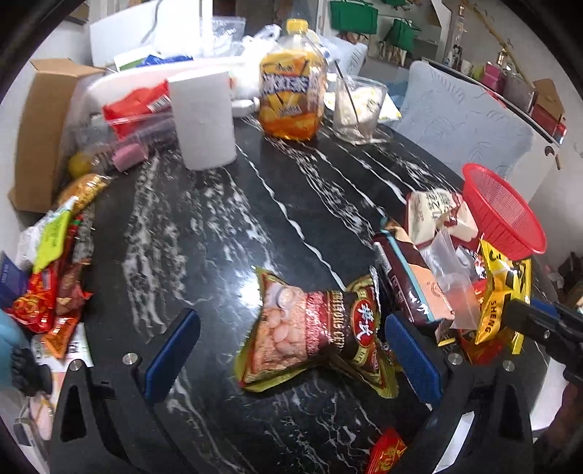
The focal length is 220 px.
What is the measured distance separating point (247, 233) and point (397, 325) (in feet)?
0.510

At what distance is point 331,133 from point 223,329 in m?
0.358

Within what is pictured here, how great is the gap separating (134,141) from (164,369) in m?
0.356

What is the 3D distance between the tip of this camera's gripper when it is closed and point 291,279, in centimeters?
5.1

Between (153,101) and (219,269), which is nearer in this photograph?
(219,269)

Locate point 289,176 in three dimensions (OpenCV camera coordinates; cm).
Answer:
(-0.2, -8.6, 26.7)

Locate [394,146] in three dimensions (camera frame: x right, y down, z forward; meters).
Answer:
(0.195, -0.188, 0.357)

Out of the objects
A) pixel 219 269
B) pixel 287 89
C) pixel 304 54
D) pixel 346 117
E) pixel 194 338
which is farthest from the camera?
pixel 346 117

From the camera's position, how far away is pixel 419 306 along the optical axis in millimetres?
100

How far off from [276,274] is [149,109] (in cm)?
36.0

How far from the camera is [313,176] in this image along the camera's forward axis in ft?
0.884

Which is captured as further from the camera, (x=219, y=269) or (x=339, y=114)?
(x=339, y=114)

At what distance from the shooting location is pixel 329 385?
5.13 inches

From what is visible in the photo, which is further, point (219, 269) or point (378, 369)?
point (219, 269)

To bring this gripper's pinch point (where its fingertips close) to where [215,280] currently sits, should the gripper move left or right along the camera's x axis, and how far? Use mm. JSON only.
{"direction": "left", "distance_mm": 62}

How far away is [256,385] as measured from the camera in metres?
0.111

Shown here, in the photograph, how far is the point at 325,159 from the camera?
0.297m

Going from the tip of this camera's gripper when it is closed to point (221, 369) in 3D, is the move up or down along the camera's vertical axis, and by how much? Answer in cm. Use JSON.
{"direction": "down", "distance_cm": 5.0}

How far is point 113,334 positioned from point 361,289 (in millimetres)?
197

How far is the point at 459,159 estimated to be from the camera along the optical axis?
1.529ft

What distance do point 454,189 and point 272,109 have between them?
32.3cm

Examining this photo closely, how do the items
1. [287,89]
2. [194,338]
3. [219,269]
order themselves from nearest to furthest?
1. [194,338]
2. [219,269]
3. [287,89]

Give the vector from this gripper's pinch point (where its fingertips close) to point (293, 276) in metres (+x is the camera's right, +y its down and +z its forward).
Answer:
(0.002, -0.011, 0.052)

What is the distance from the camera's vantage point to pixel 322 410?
11.9cm

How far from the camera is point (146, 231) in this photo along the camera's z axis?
20.2 cm

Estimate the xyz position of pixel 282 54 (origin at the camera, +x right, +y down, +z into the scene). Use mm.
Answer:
(-12, -261, 221)

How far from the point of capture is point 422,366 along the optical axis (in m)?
0.066
